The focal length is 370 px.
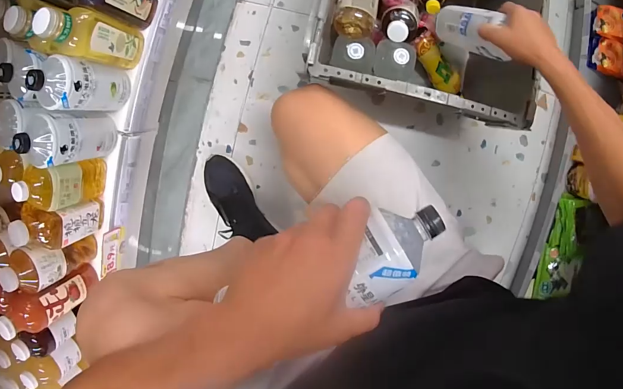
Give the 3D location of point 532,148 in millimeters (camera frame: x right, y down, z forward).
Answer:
(594, -107, 851)

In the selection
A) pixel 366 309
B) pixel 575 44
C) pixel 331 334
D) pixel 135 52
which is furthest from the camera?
pixel 575 44

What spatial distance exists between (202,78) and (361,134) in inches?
19.19

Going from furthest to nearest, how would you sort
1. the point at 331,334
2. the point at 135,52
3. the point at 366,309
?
the point at 135,52 → the point at 366,309 → the point at 331,334

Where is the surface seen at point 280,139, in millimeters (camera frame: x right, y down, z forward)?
(-53, -93, 615)

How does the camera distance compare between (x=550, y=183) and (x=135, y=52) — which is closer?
(x=135, y=52)

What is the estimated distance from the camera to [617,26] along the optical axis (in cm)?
60.3

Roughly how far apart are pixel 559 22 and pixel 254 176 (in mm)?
947

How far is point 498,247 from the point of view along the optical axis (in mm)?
916

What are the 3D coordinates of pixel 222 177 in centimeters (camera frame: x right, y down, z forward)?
(-20.7, -3.6, 84.1)

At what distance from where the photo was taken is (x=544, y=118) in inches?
32.72

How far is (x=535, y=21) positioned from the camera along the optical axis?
1.413ft

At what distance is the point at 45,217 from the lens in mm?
481

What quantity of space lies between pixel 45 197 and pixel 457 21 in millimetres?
775

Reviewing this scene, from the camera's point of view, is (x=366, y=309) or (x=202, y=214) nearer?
(x=366, y=309)

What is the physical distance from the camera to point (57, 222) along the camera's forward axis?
0.499m

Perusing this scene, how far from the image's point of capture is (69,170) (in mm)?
512

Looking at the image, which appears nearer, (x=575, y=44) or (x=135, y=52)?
(x=135, y=52)

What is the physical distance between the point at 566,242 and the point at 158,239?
1062mm

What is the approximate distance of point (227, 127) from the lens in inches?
34.35

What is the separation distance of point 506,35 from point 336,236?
1.377 feet

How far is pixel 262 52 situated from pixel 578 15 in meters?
0.887

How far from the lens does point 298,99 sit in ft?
1.926
